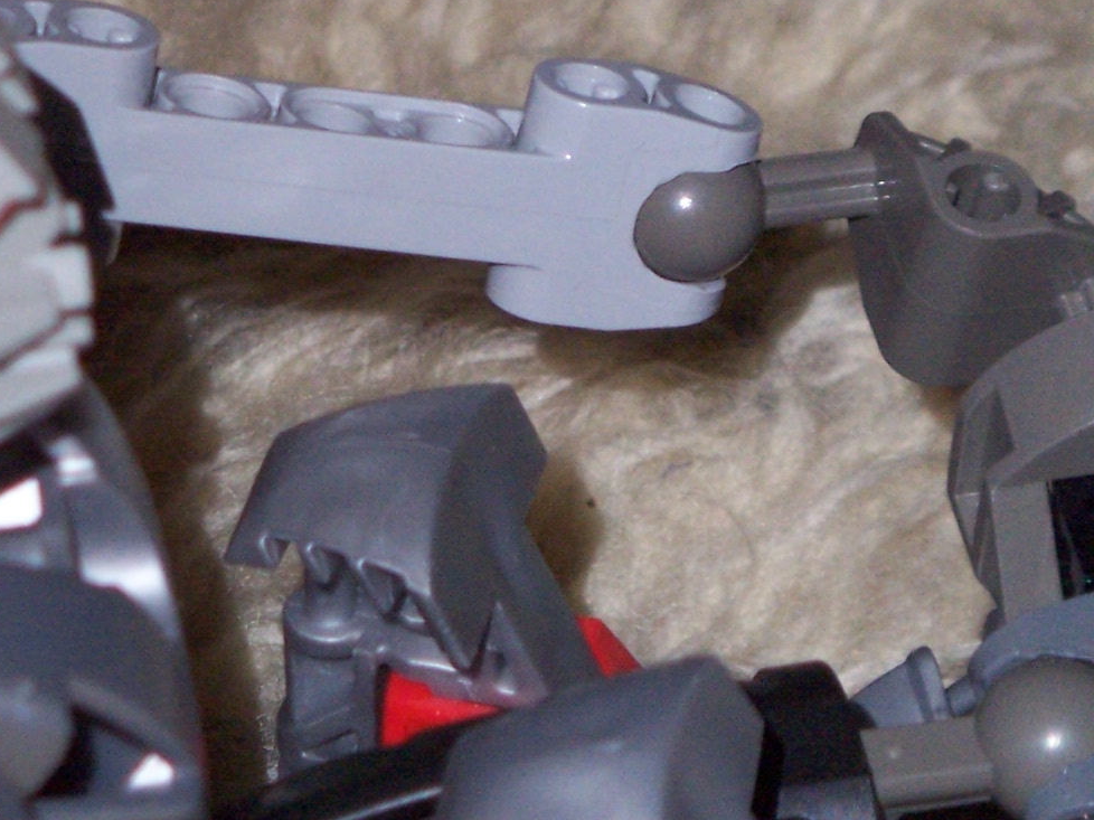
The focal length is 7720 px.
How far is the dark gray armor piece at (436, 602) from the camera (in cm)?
48.5
